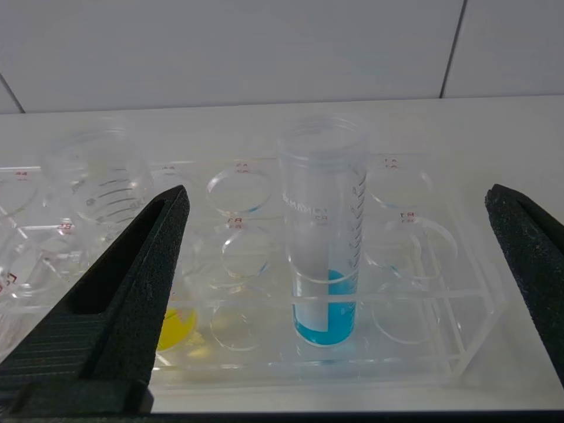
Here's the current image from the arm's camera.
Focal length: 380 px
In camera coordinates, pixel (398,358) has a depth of 19.2 centimeters.
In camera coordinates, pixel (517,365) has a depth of 18.5 centimeters.
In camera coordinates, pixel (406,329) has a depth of 20.2 centimeters.
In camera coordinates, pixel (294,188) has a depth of 13.0 centimeters.
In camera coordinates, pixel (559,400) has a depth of 17.2 centimeters.
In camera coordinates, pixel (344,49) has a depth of 32.7 centimeters.
